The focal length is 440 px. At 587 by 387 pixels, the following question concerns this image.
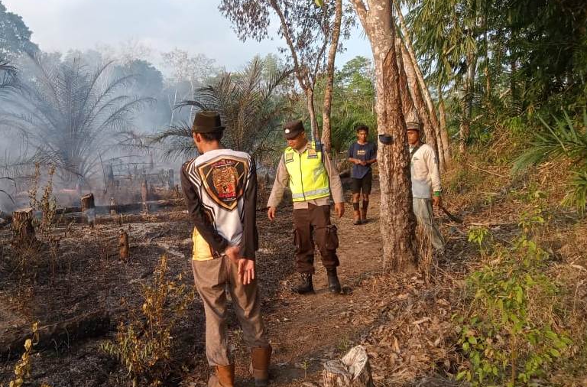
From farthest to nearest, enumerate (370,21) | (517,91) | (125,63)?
1. (125,63)
2. (517,91)
3. (370,21)

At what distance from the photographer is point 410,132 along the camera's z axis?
5734 mm

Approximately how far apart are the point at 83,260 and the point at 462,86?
1046cm

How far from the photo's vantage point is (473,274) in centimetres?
299

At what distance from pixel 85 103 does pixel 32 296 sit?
43.0 ft

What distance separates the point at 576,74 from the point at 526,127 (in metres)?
1.32

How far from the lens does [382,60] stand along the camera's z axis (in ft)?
16.0

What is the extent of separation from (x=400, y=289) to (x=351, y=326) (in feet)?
2.79

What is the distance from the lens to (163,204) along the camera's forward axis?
40.4ft

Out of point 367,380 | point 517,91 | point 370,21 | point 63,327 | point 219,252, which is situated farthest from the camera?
point 517,91

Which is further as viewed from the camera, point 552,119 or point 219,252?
point 552,119

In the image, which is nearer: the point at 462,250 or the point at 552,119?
the point at 462,250

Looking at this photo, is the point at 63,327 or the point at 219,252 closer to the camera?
the point at 219,252

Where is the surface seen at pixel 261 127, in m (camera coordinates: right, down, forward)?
(-0.83, -1.72, 11.48)

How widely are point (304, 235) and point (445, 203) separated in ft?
15.8

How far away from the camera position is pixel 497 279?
3070mm

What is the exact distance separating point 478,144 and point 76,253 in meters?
8.57

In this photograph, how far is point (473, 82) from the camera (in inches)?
474

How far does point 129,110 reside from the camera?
58.0ft

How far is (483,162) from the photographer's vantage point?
9.48m

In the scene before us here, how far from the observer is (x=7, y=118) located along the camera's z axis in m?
15.4

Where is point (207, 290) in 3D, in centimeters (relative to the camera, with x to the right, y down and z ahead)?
(-62, 70, 317)

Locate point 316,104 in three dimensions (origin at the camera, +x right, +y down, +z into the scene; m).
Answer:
(1.60, -6.30, 31.18)
